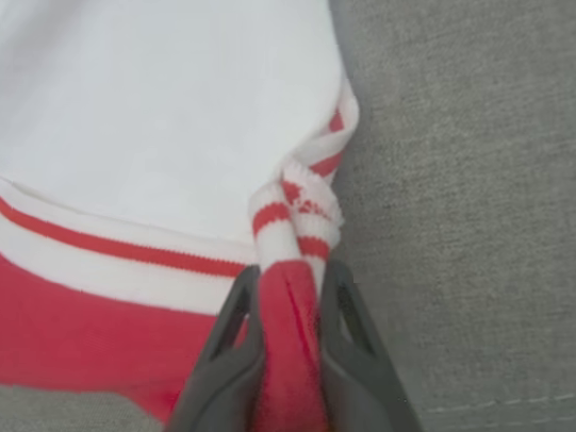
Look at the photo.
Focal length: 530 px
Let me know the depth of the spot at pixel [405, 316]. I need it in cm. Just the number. 13.4
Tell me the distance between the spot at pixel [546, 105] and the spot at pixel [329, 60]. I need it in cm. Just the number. 5.0
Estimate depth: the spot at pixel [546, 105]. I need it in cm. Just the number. 11.7
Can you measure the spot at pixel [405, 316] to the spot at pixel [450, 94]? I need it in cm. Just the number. 5.6
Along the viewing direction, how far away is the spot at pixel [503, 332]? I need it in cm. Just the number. 12.8
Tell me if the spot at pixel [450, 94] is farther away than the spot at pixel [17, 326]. No.
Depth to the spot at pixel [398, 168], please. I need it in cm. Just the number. 12.8
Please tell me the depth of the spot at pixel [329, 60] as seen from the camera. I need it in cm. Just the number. 12.4
